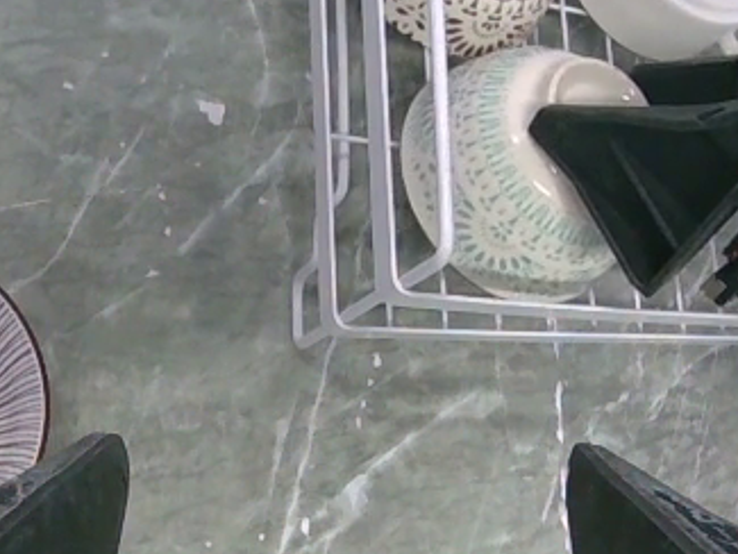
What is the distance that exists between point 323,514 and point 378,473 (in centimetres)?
3.2

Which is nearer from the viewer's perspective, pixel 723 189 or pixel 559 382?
pixel 723 189

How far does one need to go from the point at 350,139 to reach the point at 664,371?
0.720 ft

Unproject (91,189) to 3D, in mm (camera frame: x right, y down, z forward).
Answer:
(-117, -37, 377)

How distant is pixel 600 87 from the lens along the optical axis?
359mm

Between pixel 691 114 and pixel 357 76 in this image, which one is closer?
pixel 691 114

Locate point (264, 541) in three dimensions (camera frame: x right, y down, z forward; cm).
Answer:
(-4.4, 11.2, 36.8)

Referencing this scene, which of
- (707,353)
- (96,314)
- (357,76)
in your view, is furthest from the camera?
(707,353)

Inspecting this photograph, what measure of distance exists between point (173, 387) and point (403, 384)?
0.353 feet

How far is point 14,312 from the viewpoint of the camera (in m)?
0.278

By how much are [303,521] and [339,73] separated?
0.694 ft

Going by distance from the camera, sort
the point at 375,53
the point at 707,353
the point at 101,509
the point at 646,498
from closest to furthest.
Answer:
the point at 646,498, the point at 101,509, the point at 375,53, the point at 707,353

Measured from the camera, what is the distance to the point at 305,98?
1.417 ft

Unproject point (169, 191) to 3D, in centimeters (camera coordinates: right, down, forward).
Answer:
(-8.7, -3.7, 39.1)

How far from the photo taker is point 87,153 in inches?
14.97

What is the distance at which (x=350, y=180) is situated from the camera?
0.430 metres

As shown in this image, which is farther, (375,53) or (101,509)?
(375,53)

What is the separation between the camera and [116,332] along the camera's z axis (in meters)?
0.366

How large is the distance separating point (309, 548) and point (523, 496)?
4.43 inches

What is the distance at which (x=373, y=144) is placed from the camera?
1.037ft

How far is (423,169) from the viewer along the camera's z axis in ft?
1.202

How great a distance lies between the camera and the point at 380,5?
324mm

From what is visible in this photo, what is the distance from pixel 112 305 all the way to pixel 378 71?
0.146 meters
